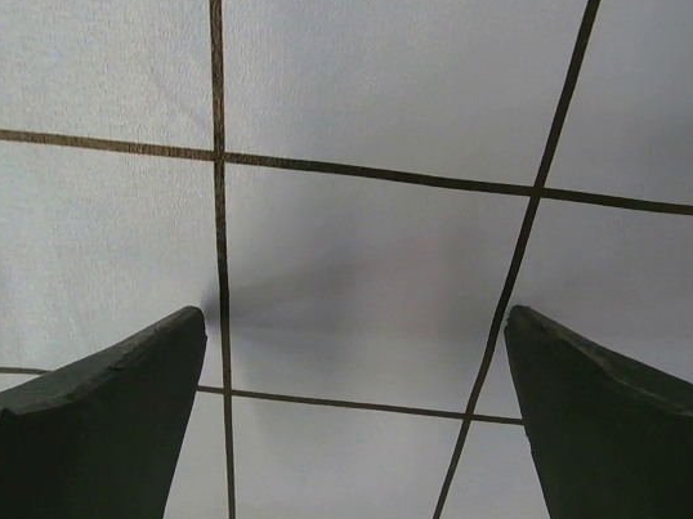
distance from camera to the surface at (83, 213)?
Its depth is about 14.1 cm.
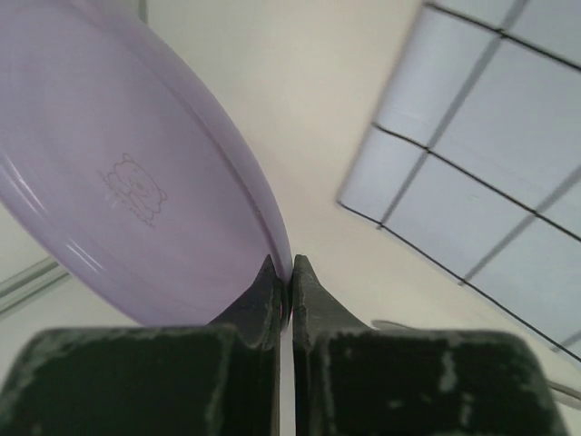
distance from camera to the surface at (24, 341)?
Its depth is about 45.9 cm.
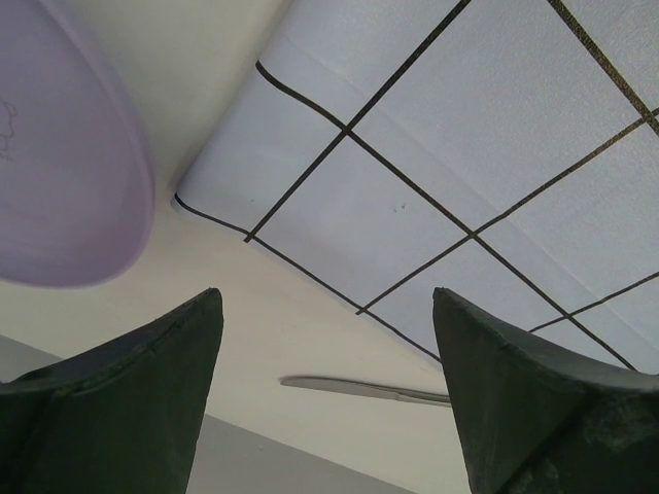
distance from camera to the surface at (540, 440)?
Its depth is about 7.3 cm.
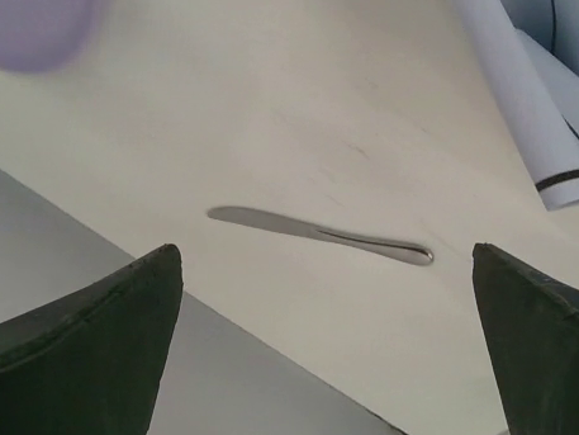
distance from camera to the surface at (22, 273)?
Its depth is about 51.9 cm.
